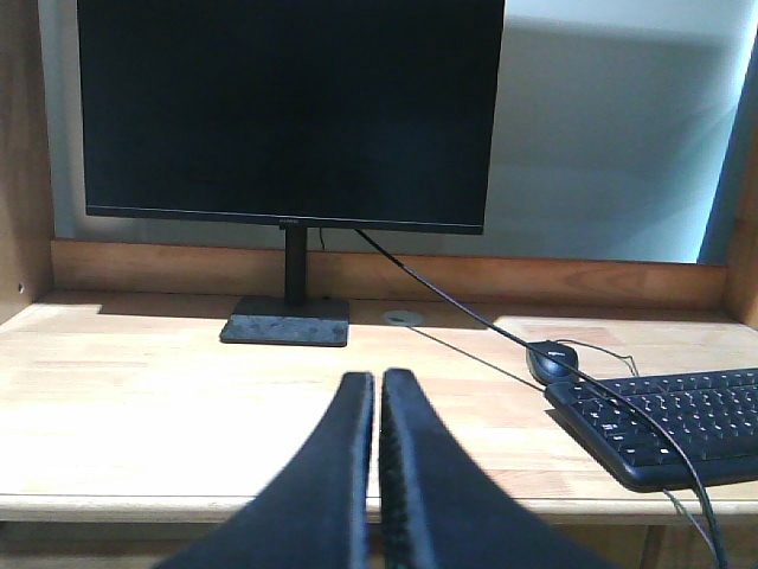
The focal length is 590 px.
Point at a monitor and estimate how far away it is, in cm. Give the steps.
Position in the image: (290, 113)
Edges: (84, 173), (488, 173)
Apparent size = 488 − 84 = 404 px
Real size ≈ 52.8 cm
Distance from the camera = focal length × real size ÷ apparent size = 590 × 52.8 ÷ 404 = 77.1 cm
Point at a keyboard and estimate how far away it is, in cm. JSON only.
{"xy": [669, 424], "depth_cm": 59.1}
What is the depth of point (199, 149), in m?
0.763
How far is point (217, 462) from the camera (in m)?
0.527
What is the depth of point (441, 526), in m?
0.066
